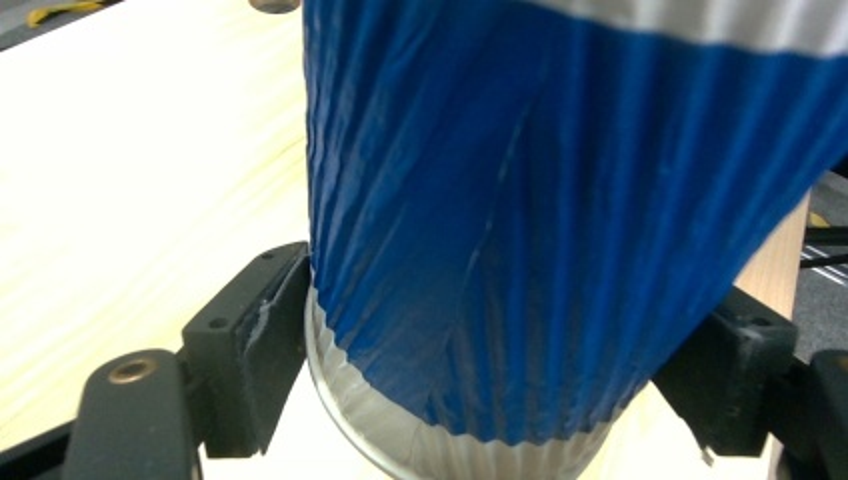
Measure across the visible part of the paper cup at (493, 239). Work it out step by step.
Actual span ≈ 6.3 cm
Opposite edges: (313, 239), (763, 239)
Span in pixels = 763 - 313 = 450 px
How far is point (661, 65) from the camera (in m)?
0.04
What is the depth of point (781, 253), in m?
0.34
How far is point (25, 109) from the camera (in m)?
0.31
